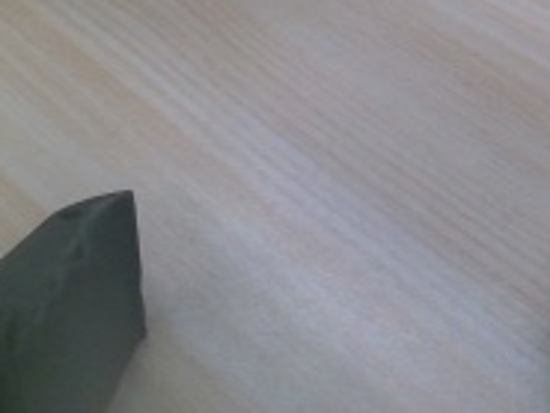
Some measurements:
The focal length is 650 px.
The picture puts the point at (81, 1) at a depth of 143 millimeters.
In terms of distance to the camera, between the point at (497, 1) and the point at (480, 372) the larger belongs to the point at (497, 1).
A straight line from the point at (81, 1) to the point at (352, 248) would be 82 millimeters long.
Relative to the camera, the point at (248, 170) sits at a depth of 119 millimeters.
In this image, the depth of the point at (346, 262) is roughly 109 millimeters.
The estimated depth of the point at (352, 248) from the camera is 110 millimeters.
In camera coordinates, the point at (545, 381) has a depth of 97 millimeters.
